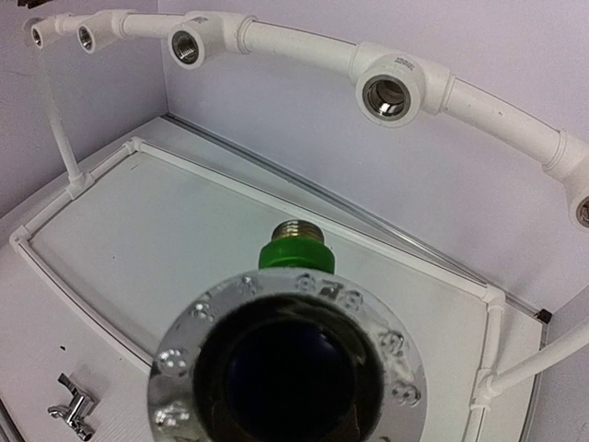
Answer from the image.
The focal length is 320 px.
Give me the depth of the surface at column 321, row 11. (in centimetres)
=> 46.2
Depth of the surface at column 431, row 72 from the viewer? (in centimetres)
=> 16.0
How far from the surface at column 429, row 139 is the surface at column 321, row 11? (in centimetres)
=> 28.9
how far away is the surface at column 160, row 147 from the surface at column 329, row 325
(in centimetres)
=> 75.5
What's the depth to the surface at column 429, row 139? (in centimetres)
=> 49.5
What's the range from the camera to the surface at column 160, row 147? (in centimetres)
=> 72.1
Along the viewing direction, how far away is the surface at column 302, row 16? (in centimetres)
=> 48.7
